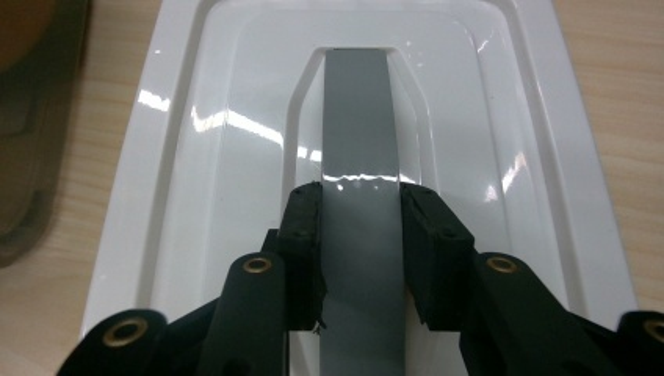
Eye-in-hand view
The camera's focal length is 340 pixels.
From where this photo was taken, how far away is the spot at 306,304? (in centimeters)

Maybe 7.5 cm.

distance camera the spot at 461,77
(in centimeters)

I'd estimate 15.8 cm.

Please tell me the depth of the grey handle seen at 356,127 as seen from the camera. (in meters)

The depth is 0.122 m.

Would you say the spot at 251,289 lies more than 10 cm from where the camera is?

no

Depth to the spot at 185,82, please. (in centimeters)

Looks like 17.3 cm.

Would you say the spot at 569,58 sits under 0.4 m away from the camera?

yes

